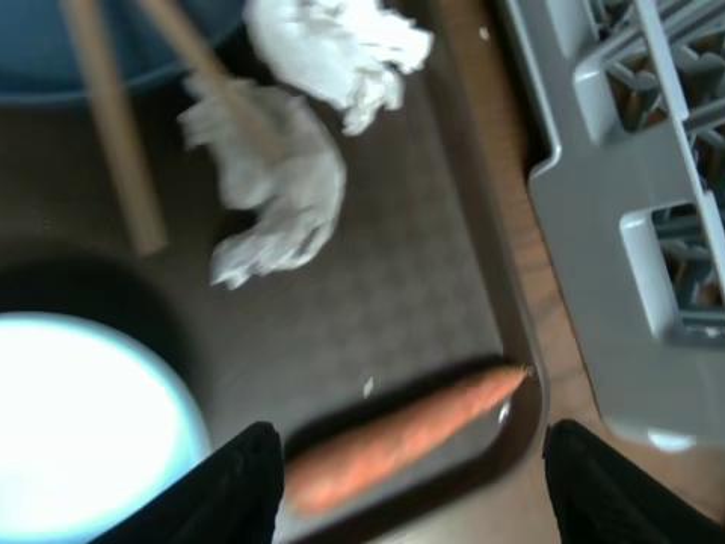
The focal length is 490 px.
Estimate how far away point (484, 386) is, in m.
0.245
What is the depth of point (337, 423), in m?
0.238
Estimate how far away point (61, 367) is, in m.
0.192
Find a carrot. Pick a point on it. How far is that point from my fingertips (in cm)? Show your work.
Where the fingertips would meet: pixel (405, 447), depth ≈ 9.5 cm
Carrot: pixel (370, 452), depth ≈ 21.7 cm
Forward = object depth - fingertip depth = 21.7 - 9.5 = 12.2 cm
Right of the fingertips ≈ -1.6 cm
Down from the fingertips ≈ 4.6 cm
Total distance = sqrt(forward^2 + right^2 + down^2) = sqrt(12.2^2 + (-1.6)^2 + 4.6^2) = 13.1 cm
